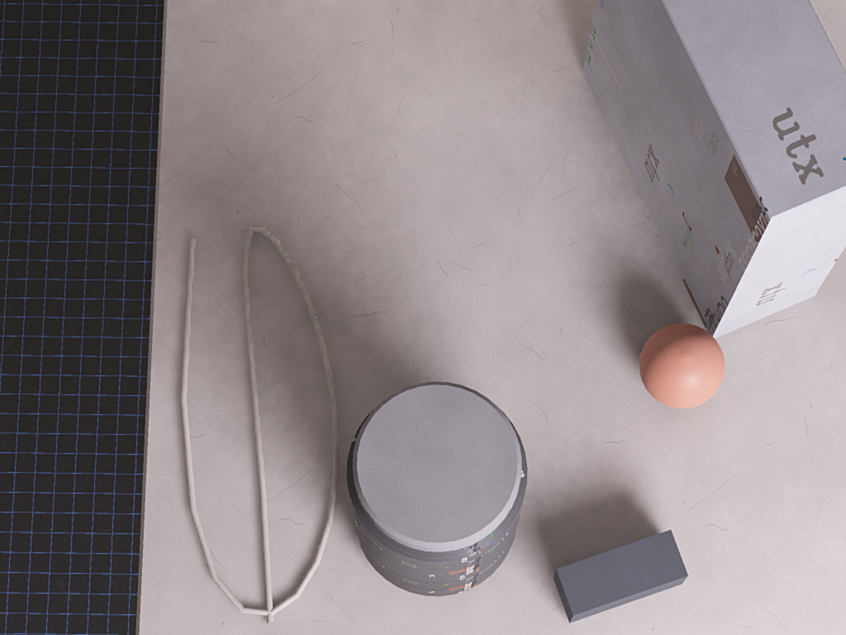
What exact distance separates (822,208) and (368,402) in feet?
0.919

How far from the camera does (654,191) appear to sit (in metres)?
1.163

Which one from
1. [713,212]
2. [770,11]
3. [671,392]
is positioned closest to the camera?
[770,11]

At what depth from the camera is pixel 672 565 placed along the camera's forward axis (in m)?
1.118

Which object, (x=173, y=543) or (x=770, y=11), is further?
(x=173, y=543)

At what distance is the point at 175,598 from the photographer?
3.755 ft

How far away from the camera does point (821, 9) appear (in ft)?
4.014

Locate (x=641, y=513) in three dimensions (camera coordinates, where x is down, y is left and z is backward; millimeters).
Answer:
(99, -110, -1155)

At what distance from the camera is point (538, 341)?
1.178 metres

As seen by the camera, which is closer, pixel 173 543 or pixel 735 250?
pixel 735 250

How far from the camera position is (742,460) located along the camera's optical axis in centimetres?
116.2

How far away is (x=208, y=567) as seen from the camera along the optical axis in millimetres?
1146

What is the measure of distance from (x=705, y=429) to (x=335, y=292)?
202mm

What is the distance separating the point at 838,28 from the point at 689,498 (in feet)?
0.877

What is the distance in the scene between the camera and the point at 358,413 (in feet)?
3.832

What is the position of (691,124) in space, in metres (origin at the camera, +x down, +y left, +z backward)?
(-0.087, -0.121, -1.036)

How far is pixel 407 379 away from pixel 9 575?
0.811m

